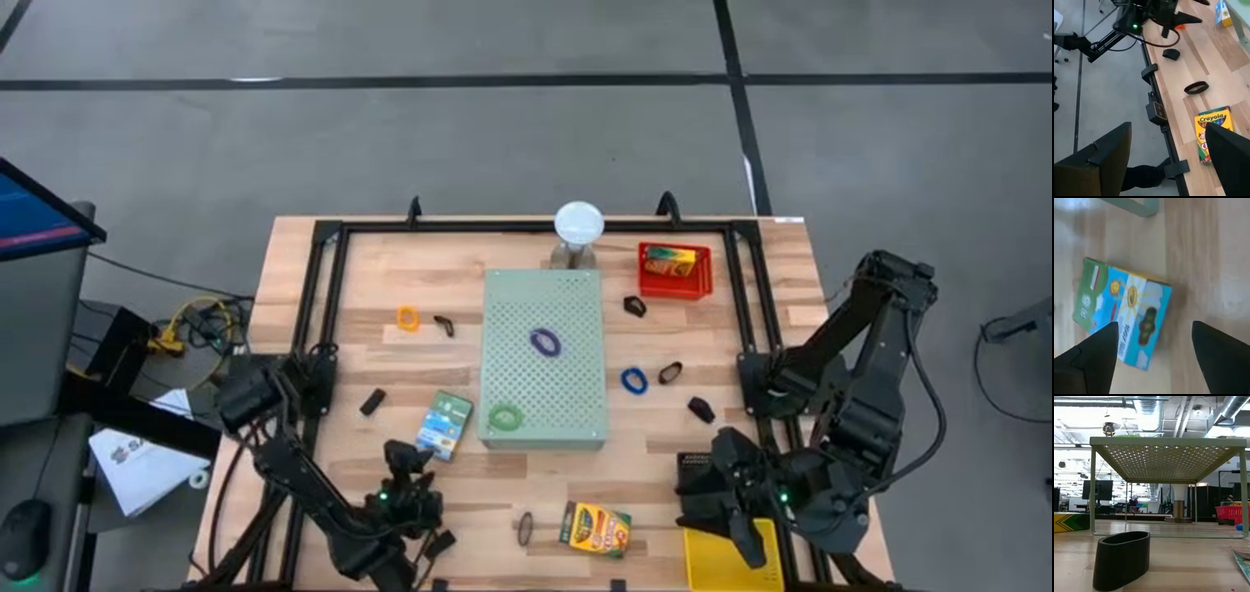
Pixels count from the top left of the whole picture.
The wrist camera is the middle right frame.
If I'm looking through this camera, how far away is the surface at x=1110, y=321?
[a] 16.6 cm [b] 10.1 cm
a
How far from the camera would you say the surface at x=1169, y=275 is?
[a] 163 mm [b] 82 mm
a
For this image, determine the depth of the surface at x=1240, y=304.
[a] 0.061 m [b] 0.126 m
b
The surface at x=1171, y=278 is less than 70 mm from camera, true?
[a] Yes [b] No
b
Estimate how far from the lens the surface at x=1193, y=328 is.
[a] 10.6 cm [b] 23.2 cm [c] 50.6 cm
a
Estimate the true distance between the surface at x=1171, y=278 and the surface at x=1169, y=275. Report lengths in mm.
4 mm
